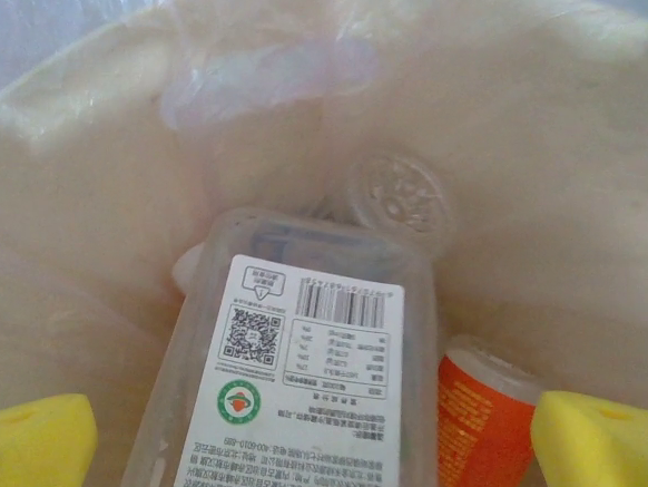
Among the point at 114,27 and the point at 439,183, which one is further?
the point at 439,183

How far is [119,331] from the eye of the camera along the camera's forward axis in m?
0.179

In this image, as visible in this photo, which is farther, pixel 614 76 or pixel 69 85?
pixel 614 76

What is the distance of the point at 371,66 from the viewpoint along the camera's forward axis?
177 mm

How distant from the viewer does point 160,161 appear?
0.559ft

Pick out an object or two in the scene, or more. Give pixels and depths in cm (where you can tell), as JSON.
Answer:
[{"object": "white label", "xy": [304, 396]}, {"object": "bin", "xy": [537, 151], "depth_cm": 18.6}, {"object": "orange-labelled bottle", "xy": [483, 428]}]

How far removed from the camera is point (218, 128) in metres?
0.183

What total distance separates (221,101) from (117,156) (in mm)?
46

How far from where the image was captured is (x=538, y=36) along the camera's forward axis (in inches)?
5.91

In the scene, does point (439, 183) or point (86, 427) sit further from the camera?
point (439, 183)

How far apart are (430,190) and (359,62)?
83mm

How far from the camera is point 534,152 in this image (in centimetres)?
18.7

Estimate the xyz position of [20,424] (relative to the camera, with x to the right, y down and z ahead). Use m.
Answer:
(-0.053, 0.031, 0.073)

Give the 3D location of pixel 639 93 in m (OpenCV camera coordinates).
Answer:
(0.102, -0.049, 0.144)

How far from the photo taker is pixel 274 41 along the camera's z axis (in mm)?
159

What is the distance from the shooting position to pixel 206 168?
0.639ft

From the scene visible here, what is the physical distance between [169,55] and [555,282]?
19.4 centimetres

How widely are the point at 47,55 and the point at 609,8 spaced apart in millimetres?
167
